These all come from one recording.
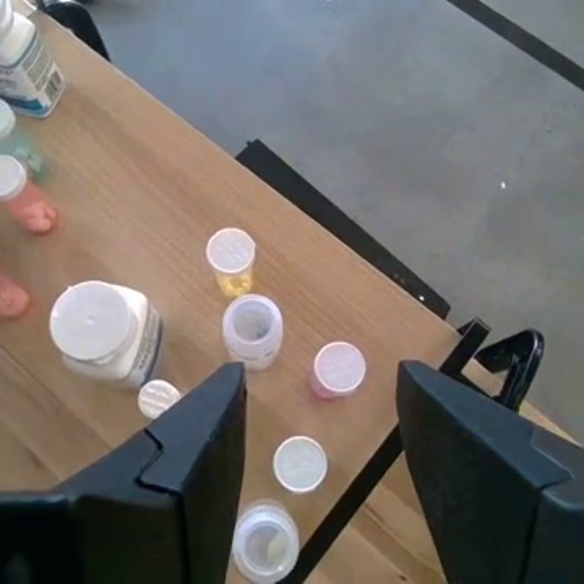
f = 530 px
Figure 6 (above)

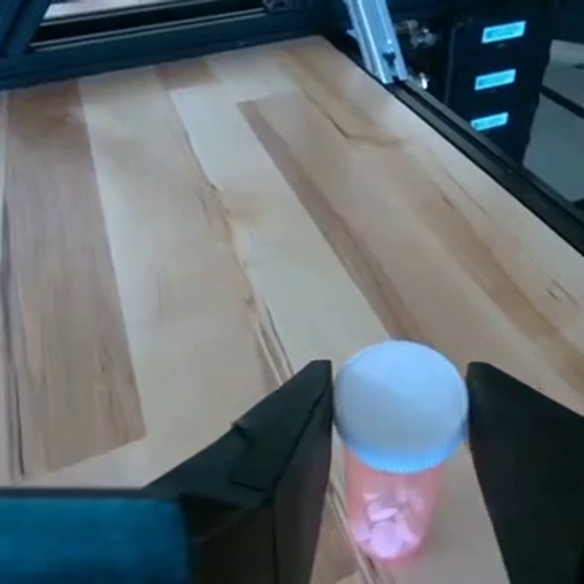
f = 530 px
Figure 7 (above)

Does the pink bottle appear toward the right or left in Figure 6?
left

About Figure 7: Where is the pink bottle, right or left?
right

